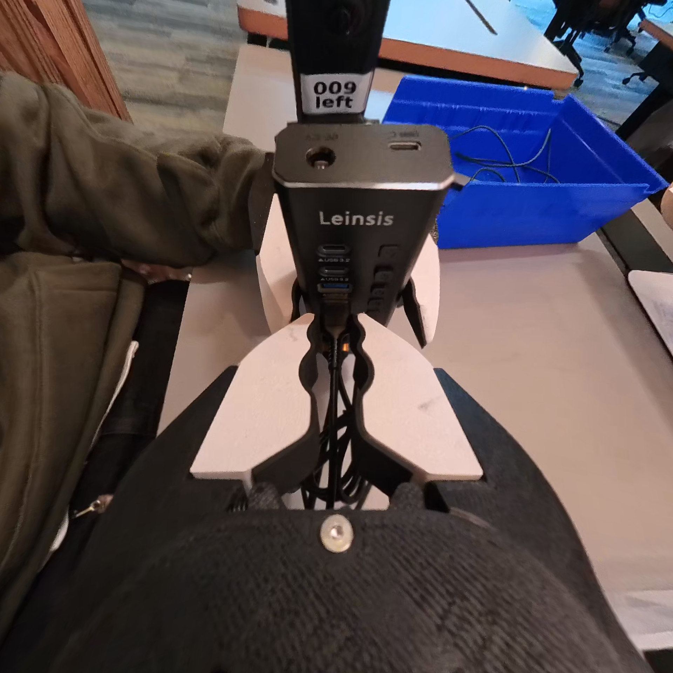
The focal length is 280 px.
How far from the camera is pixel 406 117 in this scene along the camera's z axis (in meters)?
0.401

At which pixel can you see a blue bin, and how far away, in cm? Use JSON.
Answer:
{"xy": [528, 204], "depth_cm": 31.4}

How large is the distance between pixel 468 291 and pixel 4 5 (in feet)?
2.862

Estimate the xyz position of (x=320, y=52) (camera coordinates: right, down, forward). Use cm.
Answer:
(-0.8, -13.7, 13.7)

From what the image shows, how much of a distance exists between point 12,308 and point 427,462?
0.266 meters

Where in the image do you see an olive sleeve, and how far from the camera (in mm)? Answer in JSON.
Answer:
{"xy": [120, 189], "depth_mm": 240}

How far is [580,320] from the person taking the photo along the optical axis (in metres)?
0.354

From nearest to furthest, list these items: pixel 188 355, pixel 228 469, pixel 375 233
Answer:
pixel 228 469 < pixel 375 233 < pixel 188 355

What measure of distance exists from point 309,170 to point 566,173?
1.799 feet

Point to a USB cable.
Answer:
(333, 400)

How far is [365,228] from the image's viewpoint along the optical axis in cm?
9.1

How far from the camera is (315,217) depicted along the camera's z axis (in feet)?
0.283

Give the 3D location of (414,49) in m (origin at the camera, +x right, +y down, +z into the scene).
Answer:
(0.163, -0.598, 0.588)

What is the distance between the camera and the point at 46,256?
25.6cm

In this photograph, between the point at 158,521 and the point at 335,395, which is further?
the point at 335,395

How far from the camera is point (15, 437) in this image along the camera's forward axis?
0.539 feet

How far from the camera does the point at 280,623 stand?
40 millimetres

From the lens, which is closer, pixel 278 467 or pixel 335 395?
pixel 278 467

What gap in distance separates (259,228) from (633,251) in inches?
23.05

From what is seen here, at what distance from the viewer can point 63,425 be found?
183mm
